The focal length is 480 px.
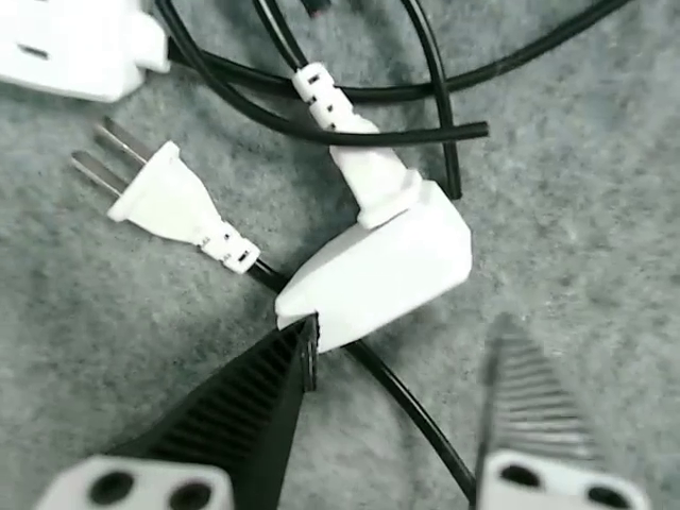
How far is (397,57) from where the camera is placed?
0.106 metres

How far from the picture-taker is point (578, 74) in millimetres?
105

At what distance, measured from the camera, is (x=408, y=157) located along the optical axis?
0.117 m

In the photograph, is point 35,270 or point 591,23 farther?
point 35,270

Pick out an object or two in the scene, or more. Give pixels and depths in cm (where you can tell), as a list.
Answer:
- white outlet socket (74, 44): 10.4 cm
- straight white two-prong plug (165, 203): 12.2 cm
- white angled plug (383, 256)

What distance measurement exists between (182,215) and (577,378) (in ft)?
0.393

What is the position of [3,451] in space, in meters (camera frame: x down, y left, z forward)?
(0.066, 0.114, 0.162)

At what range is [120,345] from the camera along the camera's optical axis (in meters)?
0.142

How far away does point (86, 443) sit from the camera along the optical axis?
0.521 feet

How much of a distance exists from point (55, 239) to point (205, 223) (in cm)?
4.1

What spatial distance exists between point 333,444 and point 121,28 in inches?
5.09

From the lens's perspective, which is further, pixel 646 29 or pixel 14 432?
pixel 14 432

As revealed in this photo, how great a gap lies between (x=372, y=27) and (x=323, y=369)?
0.092 m

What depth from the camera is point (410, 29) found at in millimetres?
104

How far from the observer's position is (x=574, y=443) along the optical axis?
0.079 meters

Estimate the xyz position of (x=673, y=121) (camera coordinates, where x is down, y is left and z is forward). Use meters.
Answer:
(-0.030, -0.076, 0.109)

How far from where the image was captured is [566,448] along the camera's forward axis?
3.07 inches

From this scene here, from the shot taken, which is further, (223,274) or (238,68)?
(223,274)
